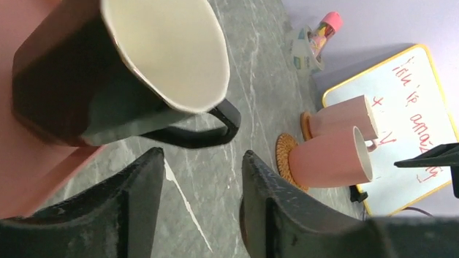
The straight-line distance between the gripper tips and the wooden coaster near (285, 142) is 14.7 in.
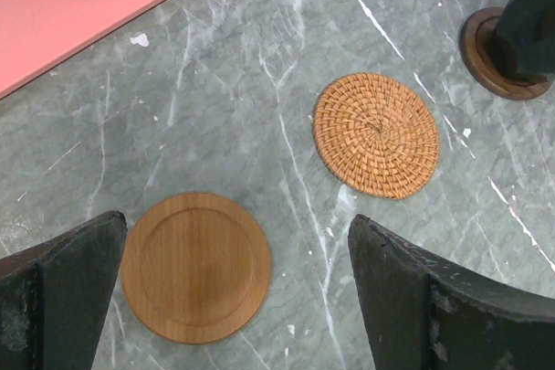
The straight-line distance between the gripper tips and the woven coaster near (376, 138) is 6.9 in.
